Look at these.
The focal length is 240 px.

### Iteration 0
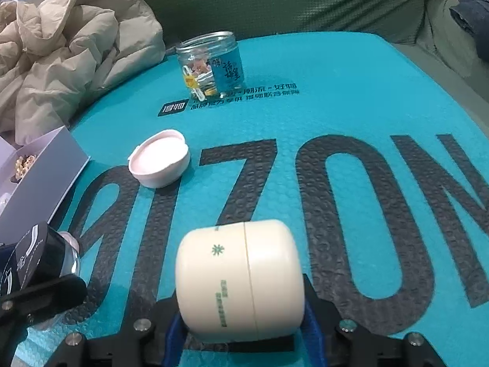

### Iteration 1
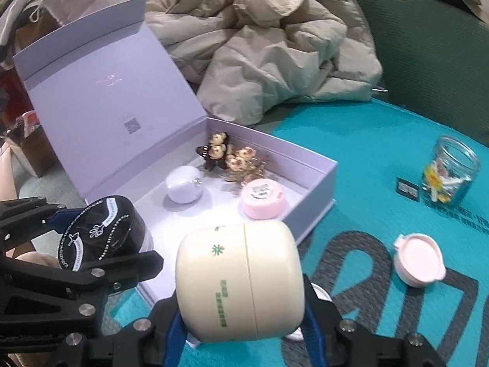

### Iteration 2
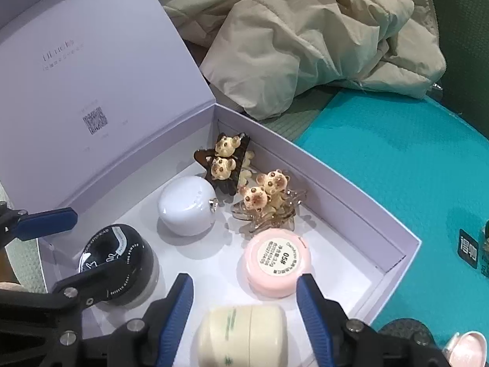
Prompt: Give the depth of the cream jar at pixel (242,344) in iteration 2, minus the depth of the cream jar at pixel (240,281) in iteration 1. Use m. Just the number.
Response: 0.024

